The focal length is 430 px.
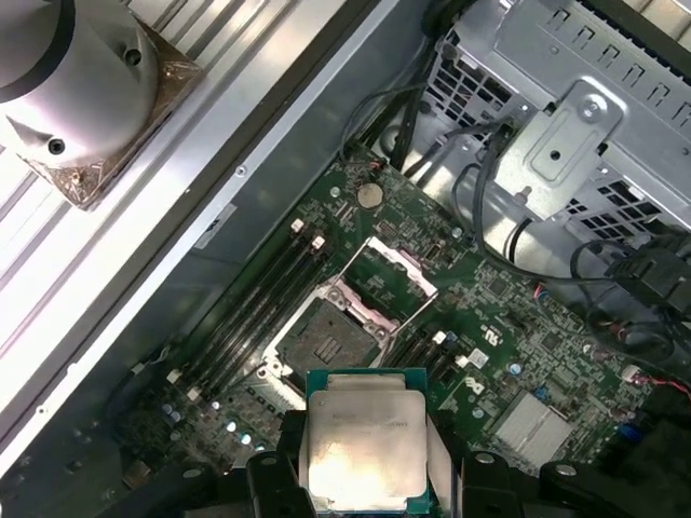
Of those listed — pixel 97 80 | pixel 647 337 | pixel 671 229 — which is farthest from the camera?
pixel 647 337

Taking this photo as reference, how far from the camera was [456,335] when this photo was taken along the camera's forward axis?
333mm

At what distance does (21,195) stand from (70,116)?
11.2 cm

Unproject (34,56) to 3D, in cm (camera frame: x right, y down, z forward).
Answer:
(-19.1, -12.8, 26.2)

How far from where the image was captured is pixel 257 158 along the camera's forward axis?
19.2 cm

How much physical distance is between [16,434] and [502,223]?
0.337 meters

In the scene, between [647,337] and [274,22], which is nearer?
[647,337]

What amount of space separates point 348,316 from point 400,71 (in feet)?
0.638

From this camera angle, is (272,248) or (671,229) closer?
(671,229)

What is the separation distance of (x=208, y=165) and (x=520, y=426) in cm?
28.4

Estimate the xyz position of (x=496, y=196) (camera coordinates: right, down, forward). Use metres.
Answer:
(0.126, -0.055, 0.352)

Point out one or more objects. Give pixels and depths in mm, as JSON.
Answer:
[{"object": "cpu cover", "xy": [394, 275], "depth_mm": 335}]

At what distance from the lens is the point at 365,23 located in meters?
0.193

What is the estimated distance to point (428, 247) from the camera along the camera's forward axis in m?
0.336

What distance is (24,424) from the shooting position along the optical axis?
0.187 metres

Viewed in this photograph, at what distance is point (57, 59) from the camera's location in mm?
273

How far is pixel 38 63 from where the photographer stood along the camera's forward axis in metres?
0.266

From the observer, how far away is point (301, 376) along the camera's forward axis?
328 millimetres
